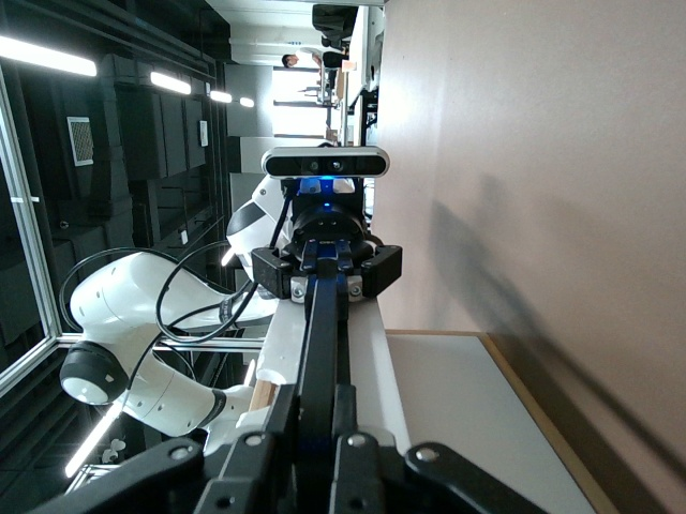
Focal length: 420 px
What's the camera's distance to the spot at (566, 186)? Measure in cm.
Around 27.0 cm
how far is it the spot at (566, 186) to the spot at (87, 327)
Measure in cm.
Around 63.8 cm
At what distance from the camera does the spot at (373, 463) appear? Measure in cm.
Around 10.7 cm
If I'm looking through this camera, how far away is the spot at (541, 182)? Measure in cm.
Around 30.1 cm
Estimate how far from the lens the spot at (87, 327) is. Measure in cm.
Around 60.3 cm
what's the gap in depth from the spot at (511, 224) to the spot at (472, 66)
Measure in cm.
Around 10.5 cm
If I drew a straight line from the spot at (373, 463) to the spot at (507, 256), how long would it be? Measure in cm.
Around 28.8 cm
